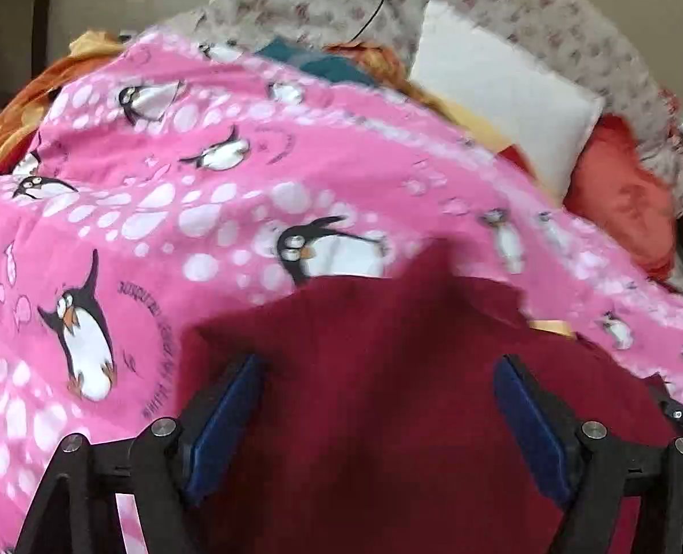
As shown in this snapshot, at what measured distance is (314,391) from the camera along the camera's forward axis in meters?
0.107

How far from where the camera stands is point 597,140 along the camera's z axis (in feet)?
1.914

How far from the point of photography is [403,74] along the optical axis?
0.490 m

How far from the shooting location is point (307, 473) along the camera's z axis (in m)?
0.095

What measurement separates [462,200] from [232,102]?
17.9 cm

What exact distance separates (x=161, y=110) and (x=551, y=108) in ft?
2.020

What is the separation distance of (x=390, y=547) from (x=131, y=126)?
292 mm

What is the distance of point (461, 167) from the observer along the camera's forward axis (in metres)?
0.218

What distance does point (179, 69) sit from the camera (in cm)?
25.2

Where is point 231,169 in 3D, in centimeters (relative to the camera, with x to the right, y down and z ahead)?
(-5.8, -5.5, 17.0)

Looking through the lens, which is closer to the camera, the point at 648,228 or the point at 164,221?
the point at 164,221

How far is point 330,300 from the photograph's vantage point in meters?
0.121

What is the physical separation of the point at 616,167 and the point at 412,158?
698 mm

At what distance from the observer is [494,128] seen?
1.596 ft

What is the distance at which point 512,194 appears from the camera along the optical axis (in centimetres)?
25.3

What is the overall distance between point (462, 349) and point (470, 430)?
33 mm

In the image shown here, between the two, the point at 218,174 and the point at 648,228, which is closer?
the point at 218,174

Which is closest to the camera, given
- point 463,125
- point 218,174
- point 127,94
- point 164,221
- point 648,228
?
point 164,221

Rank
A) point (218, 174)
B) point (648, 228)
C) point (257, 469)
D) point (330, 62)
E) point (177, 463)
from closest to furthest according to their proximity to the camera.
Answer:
point (177, 463)
point (257, 469)
point (218, 174)
point (330, 62)
point (648, 228)

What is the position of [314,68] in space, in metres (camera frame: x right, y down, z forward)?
(-0.041, -0.269, 0.400)

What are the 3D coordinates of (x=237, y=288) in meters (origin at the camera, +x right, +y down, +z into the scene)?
(-0.040, 0.004, 0.132)

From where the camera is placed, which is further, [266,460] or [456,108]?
[456,108]

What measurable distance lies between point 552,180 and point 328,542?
653 mm
